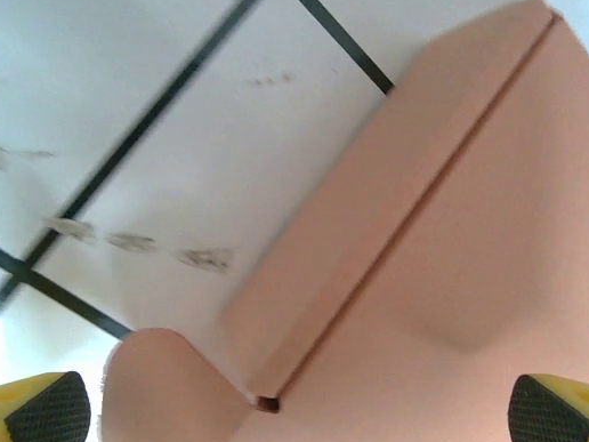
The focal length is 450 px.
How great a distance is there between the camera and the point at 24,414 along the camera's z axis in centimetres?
7.3

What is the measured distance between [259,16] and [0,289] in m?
0.094

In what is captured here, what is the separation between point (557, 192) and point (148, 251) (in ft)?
0.333

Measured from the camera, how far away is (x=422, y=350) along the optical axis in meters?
0.100

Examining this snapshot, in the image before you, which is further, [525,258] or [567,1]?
[567,1]

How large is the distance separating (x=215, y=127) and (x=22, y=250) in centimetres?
5.6

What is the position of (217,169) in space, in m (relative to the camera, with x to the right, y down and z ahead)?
(-0.021, -0.014, 0.121)

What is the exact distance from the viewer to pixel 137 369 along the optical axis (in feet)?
0.388

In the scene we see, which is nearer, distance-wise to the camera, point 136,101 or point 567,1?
point 136,101

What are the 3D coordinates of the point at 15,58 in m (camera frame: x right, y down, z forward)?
(-0.063, -0.037, 0.102)

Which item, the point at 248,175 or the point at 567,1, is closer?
the point at 248,175

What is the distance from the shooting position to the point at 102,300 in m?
0.117

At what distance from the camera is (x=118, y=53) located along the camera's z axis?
108mm

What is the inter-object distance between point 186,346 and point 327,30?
9.5 centimetres

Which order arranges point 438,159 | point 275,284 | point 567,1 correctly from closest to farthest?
point 438,159, point 275,284, point 567,1

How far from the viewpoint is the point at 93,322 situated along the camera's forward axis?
117 millimetres

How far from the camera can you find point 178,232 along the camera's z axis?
0.120 m

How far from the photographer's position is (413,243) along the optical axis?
0.094 meters

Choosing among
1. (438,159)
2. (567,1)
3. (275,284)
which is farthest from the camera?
(567,1)

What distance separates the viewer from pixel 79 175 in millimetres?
110

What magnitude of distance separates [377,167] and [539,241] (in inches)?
1.65

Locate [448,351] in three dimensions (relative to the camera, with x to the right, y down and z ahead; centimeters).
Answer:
(3.5, 3.0, 10.3)

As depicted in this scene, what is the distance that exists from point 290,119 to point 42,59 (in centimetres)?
6.1
